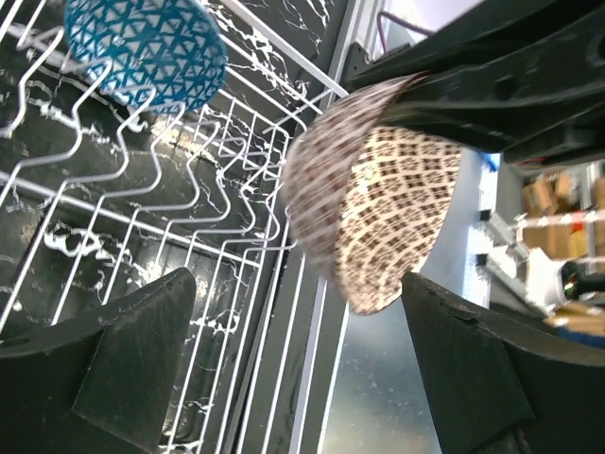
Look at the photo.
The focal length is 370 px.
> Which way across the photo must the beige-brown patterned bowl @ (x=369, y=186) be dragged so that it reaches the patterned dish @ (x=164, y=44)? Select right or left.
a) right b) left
b
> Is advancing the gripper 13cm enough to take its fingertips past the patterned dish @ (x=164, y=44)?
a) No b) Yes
a
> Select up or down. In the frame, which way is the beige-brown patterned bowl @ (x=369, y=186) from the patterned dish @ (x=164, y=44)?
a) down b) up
a
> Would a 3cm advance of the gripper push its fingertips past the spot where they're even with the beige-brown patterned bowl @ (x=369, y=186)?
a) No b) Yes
a
